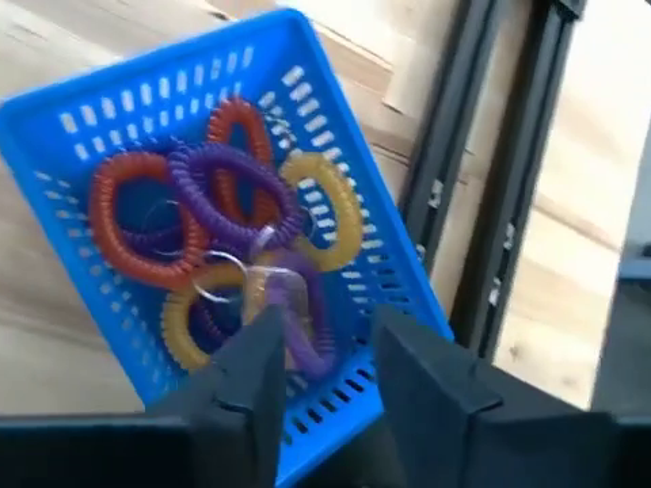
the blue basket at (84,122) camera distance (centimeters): 14.1
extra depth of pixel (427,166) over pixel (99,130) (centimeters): 9.1
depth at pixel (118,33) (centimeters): 19.1
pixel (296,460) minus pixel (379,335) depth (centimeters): 6.1
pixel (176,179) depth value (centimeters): 16.7
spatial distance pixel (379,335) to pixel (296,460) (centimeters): 8.8
